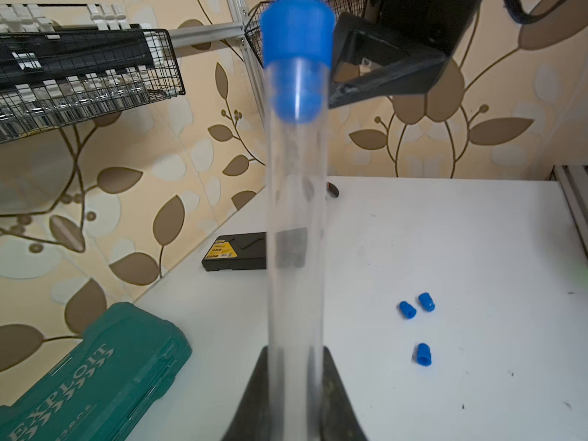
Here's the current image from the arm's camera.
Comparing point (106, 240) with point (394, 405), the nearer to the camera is point (394, 405).
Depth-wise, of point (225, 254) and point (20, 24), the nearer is point (20, 24).
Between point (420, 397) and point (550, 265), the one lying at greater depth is point (550, 265).
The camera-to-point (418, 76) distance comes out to 13.5 centimeters.
